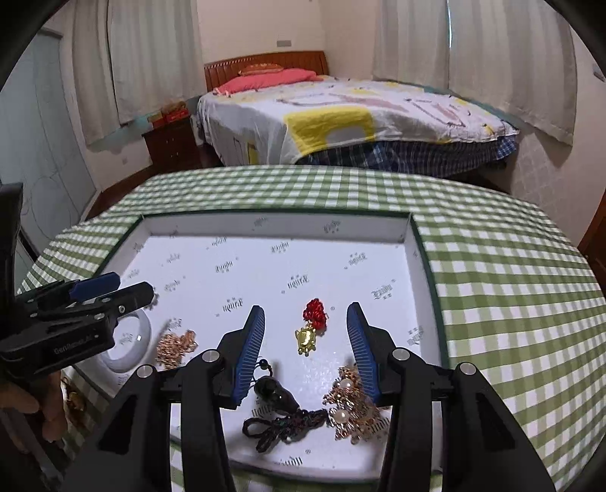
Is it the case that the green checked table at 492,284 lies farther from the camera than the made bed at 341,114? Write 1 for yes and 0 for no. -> 0
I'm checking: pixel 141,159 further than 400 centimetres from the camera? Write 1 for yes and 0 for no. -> 0
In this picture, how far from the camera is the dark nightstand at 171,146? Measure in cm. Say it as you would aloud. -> One hundred sixty-five centimetres
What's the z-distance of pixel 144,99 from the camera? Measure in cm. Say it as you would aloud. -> One hundred thirty-nine centimetres
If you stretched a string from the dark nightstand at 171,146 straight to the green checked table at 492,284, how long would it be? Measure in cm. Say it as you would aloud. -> Two hundred twenty-six centimetres
